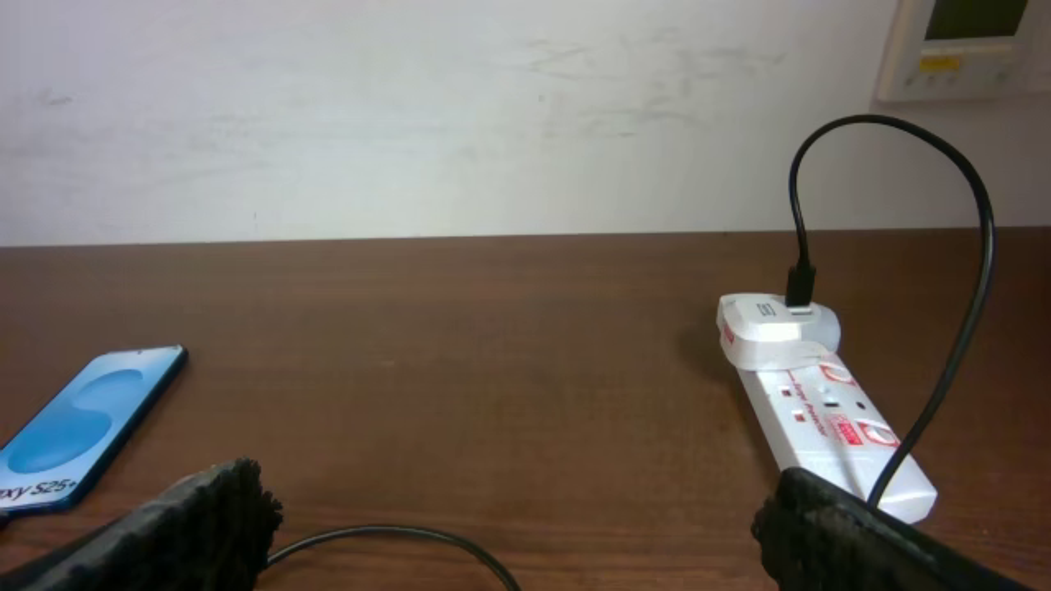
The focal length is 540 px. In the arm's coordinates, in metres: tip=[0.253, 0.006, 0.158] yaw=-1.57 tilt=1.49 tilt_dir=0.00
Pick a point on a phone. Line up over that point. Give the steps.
Phone: pixel (59, 452)
Spot straight below the gripper: below the image
Offset right in the image ≈ -0.308 m
Offset up in the image ≈ 0.181 m
Image right, in the arm's axes = (cos(yaw), sin(yaw)) = (cos(-1.57), sin(-1.57)) = (0.001, -1.000)
Image up, in the arm's axes = (-sin(yaw), cos(yaw)) = (1.000, 0.001)
Move = offset right · image right + offset up · image up = -0.308 · (0.001, -1.000) + 0.181 · (1.000, 0.001) = (0.181, 0.308) m
Goal = tip + move = (0.253, 0.006) + (0.181, 0.308) = (0.434, 0.314) m
Length of the move = √(0.181² + 0.308²) = 0.357 m
Lined up before the move (within 0.02 m)? 0.357 ≥ 0.02, so no
